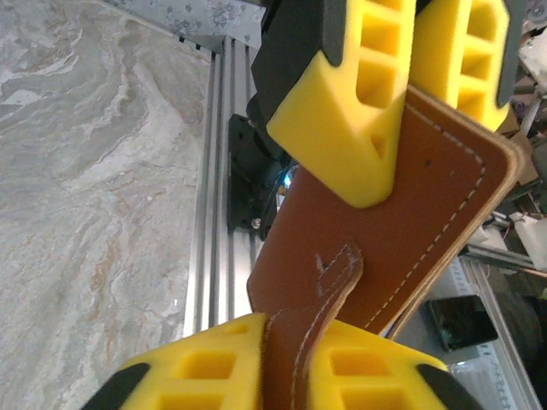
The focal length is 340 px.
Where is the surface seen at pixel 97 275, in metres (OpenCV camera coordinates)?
(-0.168, 0.065, 0.310)

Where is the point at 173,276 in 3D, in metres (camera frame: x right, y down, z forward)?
(-0.109, 0.073, 0.347)

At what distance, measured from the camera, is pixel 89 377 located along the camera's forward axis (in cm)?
26.9

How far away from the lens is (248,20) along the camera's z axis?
0.620 metres

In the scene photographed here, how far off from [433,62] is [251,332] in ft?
0.284

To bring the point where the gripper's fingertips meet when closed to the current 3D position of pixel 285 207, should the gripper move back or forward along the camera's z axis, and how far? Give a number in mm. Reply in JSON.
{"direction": "forward", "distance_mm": 42}

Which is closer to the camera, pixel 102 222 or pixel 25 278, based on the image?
pixel 25 278

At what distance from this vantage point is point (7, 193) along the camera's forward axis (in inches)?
12.00

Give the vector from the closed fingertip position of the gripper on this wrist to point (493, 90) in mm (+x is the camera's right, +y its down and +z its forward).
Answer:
(61, -68, 3)

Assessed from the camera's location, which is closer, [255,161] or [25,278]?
[25,278]

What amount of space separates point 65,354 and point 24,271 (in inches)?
3.13

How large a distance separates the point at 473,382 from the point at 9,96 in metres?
0.718

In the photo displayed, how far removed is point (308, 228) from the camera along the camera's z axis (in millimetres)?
117

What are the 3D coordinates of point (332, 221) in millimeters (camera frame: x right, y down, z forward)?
(17, 5, 106)

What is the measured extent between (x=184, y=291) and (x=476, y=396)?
465 mm

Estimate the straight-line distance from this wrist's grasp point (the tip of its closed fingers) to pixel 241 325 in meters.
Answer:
0.017

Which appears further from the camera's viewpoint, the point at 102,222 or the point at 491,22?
the point at 102,222

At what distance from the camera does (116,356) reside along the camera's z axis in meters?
0.286

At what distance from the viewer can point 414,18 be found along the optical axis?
0.331ft

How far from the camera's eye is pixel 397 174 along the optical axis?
0.085 m

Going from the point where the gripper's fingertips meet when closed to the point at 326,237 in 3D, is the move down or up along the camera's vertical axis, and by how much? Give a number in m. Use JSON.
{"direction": "up", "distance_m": 0.025}

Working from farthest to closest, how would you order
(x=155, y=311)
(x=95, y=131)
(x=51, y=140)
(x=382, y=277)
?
1. (x=95, y=131)
2. (x=51, y=140)
3. (x=155, y=311)
4. (x=382, y=277)

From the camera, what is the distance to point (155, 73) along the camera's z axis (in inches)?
19.05

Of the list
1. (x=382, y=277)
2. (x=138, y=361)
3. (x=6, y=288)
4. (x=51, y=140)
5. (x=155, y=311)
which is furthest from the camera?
(x=51, y=140)

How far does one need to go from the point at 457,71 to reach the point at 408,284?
0.193 ft

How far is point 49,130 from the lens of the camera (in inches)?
14.01

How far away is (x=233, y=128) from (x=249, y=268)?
21.2 cm
